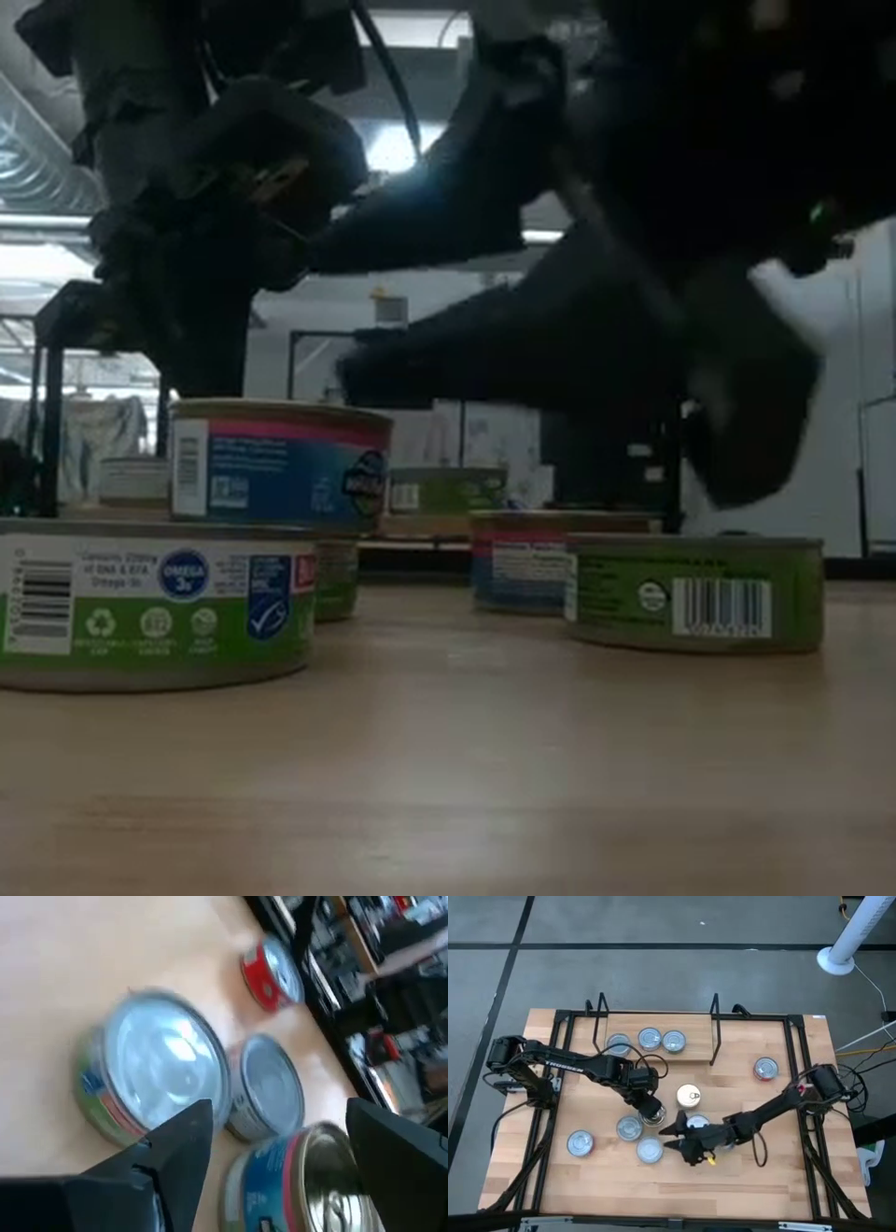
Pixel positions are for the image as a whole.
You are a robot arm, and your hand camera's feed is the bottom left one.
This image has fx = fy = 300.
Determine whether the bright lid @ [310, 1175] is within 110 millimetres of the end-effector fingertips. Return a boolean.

true

